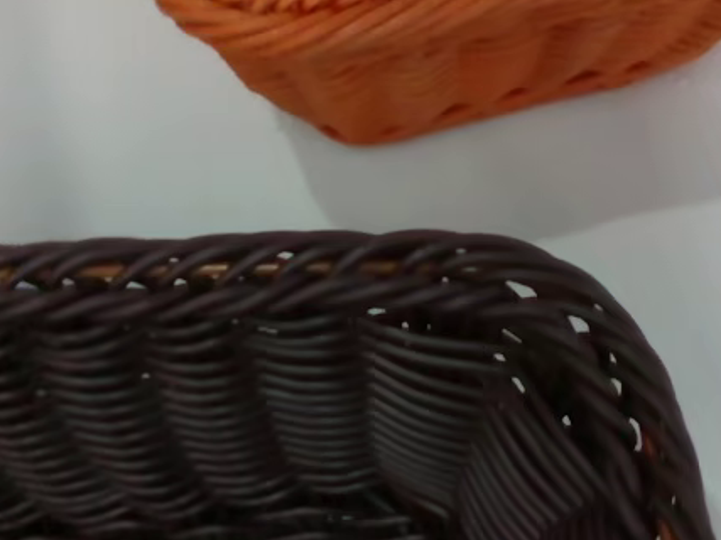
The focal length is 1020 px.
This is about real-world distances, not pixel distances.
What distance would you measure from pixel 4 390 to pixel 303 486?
72 millimetres

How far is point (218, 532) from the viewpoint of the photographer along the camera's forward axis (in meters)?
0.24

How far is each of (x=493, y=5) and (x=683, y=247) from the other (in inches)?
3.77

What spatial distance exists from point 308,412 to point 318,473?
25mm

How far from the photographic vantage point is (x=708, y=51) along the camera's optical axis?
0.30 meters

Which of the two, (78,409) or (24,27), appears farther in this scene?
(24,27)

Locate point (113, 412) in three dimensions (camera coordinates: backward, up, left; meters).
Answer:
(-0.214, -0.030, 0.051)

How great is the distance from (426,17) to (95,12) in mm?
143

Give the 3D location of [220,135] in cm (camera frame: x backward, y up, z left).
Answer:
(-29.7, 3.9, 4.0)

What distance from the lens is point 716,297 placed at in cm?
26.8

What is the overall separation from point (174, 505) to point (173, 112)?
11.9 cm

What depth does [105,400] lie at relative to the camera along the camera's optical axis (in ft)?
0.69

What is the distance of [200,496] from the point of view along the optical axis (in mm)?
239

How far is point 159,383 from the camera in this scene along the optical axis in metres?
0.21

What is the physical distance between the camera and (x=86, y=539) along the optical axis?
242 millimetres

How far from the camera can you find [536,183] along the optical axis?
0.29 m

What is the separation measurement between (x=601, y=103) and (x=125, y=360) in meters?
0.16

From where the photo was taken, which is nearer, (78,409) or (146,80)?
(78,409)

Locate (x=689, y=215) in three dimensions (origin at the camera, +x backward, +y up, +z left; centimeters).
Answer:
(-27.9, 1.5, -9.0)

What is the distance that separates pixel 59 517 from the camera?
0.792 feet

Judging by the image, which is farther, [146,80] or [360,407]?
[146,80]
